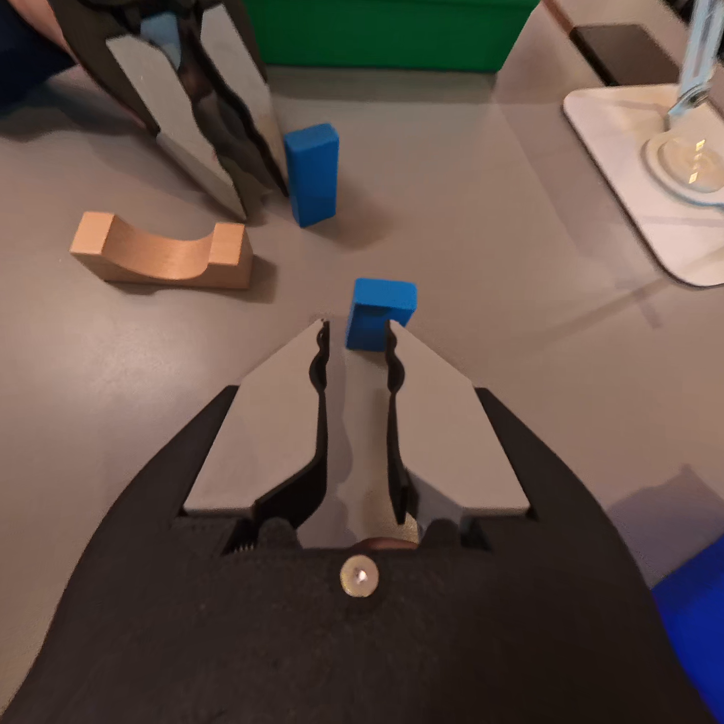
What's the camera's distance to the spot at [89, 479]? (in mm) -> Its depth is about 167 millimeters.
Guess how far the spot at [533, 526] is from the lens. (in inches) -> It's roughly 2.4 inches from the lens.
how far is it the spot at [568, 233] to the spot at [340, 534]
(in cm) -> Around 27.7 centimeters.
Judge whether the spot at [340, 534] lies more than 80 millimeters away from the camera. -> Yes
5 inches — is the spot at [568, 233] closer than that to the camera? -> No
